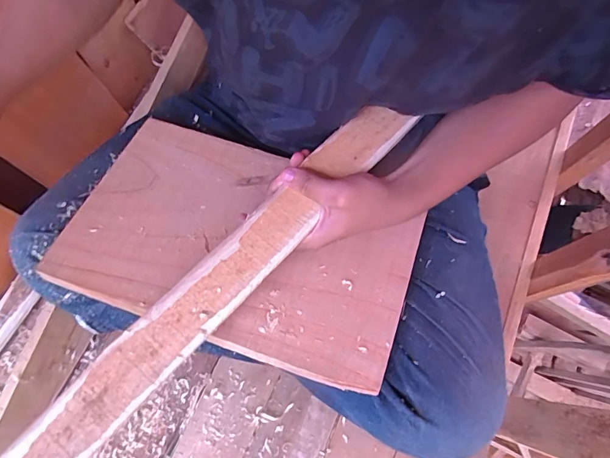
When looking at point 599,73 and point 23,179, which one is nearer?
point 599,73

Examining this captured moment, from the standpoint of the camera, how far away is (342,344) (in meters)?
0.340

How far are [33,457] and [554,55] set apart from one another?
0.437 meters

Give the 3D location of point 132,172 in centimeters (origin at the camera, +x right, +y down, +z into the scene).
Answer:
(-18.3, -6.0, 43.1)

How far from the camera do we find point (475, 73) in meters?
0.282

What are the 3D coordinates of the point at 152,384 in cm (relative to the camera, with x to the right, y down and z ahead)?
(-11.0, 11.1, 29.3)

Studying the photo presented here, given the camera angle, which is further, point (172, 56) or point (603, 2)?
point (172, 56)

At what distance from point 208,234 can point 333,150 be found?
143mm

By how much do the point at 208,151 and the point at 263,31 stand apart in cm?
18.6

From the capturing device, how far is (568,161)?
25.36 inches

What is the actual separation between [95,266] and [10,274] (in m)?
0.347

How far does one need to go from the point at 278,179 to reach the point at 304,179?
1.31 inches

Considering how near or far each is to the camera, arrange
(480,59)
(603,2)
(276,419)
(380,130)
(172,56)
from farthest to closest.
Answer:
(172,56)
(276,419)
(380,130)
(480,59)
(603,2)

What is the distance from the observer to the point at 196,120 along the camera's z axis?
499 mm

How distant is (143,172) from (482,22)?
34.1 cm

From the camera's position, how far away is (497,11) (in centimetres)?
22.7

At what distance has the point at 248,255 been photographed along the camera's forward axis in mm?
330

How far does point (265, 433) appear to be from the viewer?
0.539 metres

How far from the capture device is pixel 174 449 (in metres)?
0.537

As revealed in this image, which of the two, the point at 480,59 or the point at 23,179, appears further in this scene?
the point at 23,179

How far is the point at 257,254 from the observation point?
0.330m

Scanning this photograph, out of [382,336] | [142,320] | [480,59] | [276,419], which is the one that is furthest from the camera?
[276,419]

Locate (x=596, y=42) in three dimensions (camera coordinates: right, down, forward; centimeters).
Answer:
(18.5, -11.8, 25.9)
